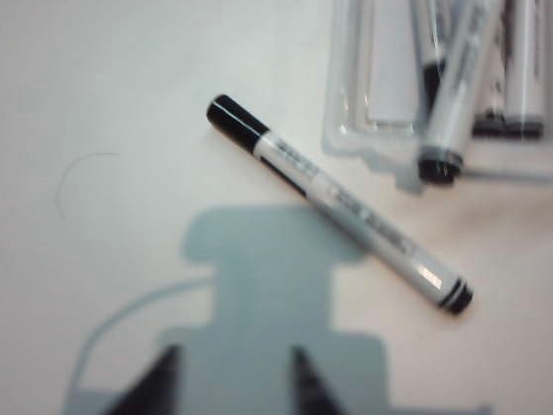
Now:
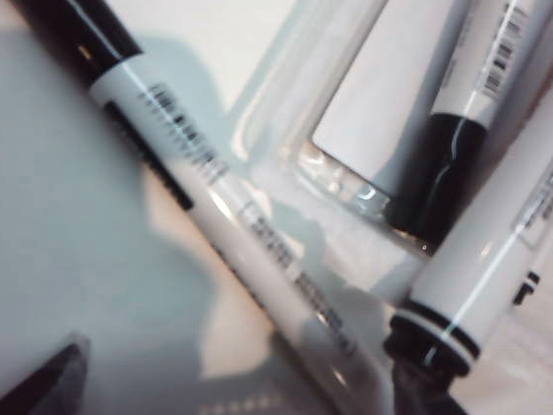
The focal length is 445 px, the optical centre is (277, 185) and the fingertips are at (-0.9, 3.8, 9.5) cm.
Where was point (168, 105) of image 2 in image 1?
[284, 148]
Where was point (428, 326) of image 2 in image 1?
[434, 157]
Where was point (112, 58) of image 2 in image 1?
[257, 136]
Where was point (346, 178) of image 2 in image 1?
[395, 130]
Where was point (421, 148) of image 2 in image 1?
[424, 90]
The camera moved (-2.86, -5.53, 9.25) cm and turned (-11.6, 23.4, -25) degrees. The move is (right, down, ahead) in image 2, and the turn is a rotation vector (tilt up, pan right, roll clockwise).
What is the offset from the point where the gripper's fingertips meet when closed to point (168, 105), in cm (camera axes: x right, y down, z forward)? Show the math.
Match in image 1: (284, 148)
Lens distortion: small
Without the rotation = (284, 148) rotated by (11.6, -23.4, 25) degrees = (134, 15)
Shift in y = 15 - 105 = -90 px
Pixels from centre = 15 - 185 = -170 px
Depth = (focal length · move down - pixels from centre · move ahead) / shift = (445 · (-5.53) - (-170) · 9.25) / (-90) = (-2460.85 - (-1572.5)) / (-90) = -888.35 / (-90) = 9.9 cm
Right of the camera = (x - centre x) · depth / focal length = (168 - 277) · 9.9 / 445 = -2.4 cm
Down from the camera = (y - centre y) · depth / focal length = (105 - 185) · 9.9 / 445 = -1.8 cm
Offset = (right, down, depth) - fingertips = (-2.4, -1.8, 9.9) - (-0.9, 3.8, 9.5) = (-1.5, -5.6, 0.4) cm
Between the fingers? no
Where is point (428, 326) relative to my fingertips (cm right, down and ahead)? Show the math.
Match in image 1: (434, 157)
Lens distortion: small
Without the rotation = (434, 157) rotated by (11.6, -23.4, 25) degrees = (269, 99)
Shift in y = 99 - 326 = -227 px
Pixels from centre = 99 - 185 = -86 px
Depth = (focal length · move down - pixels from centre · move ahead) / shift = (445 · (-5.53) - (-86) · 9.25) / (-227) = (-2460.85 - (-795.5)) / (-227) = -1665.35 / (-227) = 7.3 cm
Right of the camera = (x - centre x) · depth / focal length = (428 - 277) · 7.3 / 445 = 2.5 cm
Down from the camera = (y - centre y) · depth / focal length = (326 - 185) · 7.3 / 445 = 2.3 cm
Offset = (right, down, depth) - fingertips = (2.5, 2.3, 7.3) - (-0.9, 3.8, 9.5) = (3.4, -1.5, -2.2) cm
Between the fingers? no
